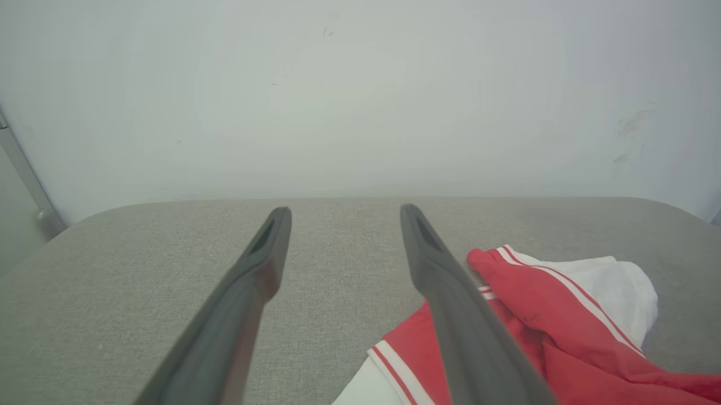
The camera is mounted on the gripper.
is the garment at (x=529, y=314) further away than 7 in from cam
yes
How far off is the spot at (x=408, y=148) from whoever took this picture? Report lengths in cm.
62.6
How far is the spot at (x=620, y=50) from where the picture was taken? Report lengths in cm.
56.3
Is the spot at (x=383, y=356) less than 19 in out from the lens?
yes
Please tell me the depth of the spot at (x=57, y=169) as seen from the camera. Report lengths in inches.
23.1
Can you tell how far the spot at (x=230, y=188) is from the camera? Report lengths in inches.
25.1
